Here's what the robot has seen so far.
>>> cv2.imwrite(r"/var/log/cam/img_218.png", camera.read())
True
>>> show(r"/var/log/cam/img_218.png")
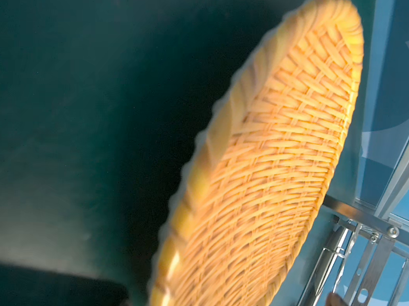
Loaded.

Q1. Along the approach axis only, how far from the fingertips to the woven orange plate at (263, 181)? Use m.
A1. 0.046 m

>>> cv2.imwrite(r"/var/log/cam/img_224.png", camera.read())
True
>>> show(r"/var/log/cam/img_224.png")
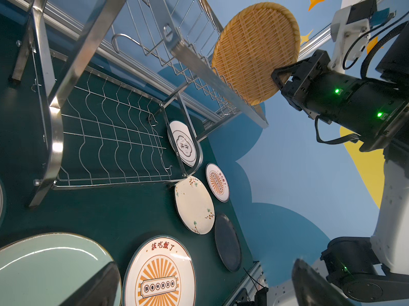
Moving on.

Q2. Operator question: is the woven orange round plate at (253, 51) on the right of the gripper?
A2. yes

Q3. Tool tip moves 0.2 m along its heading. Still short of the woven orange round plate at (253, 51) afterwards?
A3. yes

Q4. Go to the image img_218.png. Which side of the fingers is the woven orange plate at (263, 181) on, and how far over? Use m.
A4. 0.017 m to the right

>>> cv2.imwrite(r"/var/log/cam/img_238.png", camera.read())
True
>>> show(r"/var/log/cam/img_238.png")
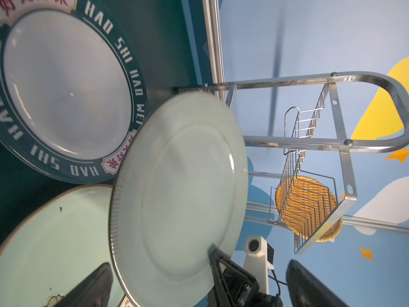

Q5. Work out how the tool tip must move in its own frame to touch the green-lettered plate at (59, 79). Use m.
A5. 0.144 m to the left; 0.082 m up; 0.131 m forward

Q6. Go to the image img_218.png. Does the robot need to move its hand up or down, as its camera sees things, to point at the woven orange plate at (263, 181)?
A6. up

